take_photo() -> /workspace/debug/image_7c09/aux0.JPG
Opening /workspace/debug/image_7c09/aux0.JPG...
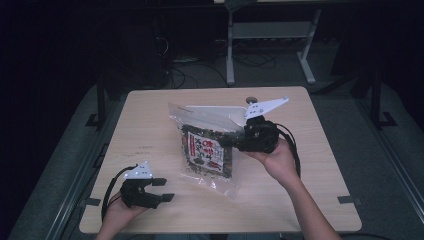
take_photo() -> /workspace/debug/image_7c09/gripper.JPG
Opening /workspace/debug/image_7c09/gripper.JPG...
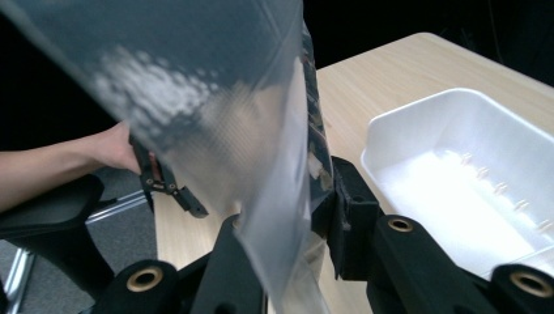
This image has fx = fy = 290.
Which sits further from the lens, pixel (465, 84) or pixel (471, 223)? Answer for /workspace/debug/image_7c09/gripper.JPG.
pixel (465, 84)

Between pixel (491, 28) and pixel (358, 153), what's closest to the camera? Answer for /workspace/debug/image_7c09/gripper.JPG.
pixel (358, 153)

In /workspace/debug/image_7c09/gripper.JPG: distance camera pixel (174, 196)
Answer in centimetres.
30.4

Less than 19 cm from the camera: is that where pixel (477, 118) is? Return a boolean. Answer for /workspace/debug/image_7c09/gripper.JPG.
false

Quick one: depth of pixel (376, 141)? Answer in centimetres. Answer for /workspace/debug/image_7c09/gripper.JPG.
32.3

